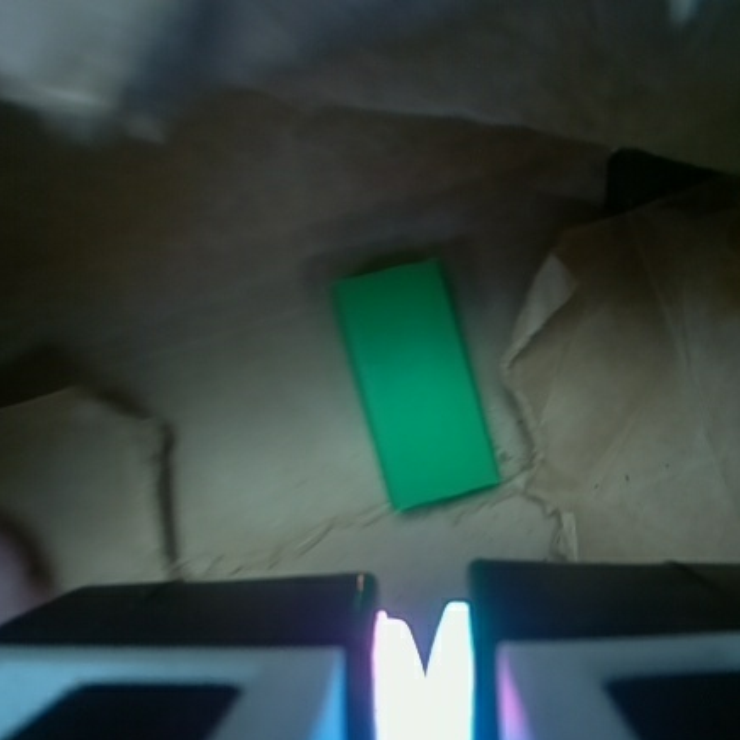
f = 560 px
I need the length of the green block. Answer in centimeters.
6.5
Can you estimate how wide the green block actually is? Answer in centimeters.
3.1
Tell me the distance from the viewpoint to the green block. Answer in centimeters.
15.7
